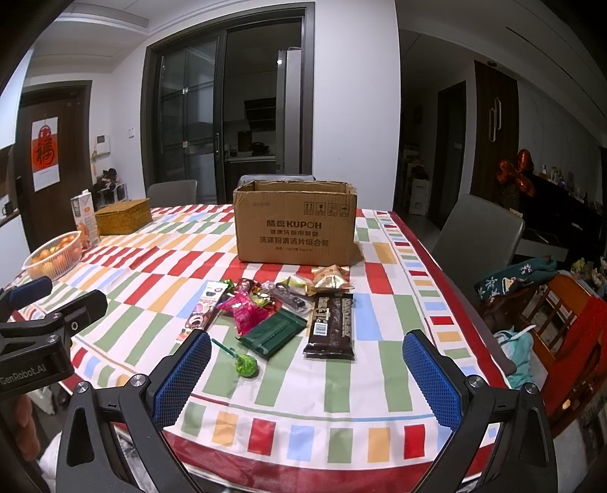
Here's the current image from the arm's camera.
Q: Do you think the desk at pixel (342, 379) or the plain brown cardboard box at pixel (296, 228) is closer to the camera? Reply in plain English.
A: The desk, I think.
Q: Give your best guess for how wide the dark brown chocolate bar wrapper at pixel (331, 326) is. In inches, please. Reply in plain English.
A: Roughly 2 inches.
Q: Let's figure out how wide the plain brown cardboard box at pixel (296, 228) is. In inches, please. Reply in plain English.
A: The plain brown cardboard box at pixel (296, 228): about 9 inches.
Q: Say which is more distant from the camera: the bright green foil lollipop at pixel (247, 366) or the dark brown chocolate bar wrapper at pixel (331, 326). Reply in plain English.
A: The dark brown chocolate bar wrapper is more distant.
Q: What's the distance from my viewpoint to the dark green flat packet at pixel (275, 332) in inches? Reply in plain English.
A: It's about 12 inches away.
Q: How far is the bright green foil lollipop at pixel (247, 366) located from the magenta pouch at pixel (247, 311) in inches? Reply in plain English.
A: About 4 inches, straight-line.
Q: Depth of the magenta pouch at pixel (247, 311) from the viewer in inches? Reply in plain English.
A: 12 inches or so.
